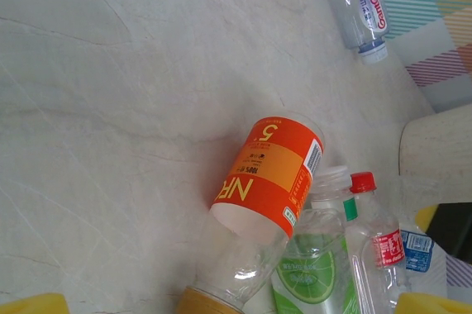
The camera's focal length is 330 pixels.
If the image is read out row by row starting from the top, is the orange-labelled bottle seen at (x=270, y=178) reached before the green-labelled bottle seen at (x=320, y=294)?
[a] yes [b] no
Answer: [a]
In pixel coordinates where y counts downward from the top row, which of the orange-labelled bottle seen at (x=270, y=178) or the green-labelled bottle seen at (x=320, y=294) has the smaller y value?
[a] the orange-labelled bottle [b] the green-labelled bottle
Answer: [a]
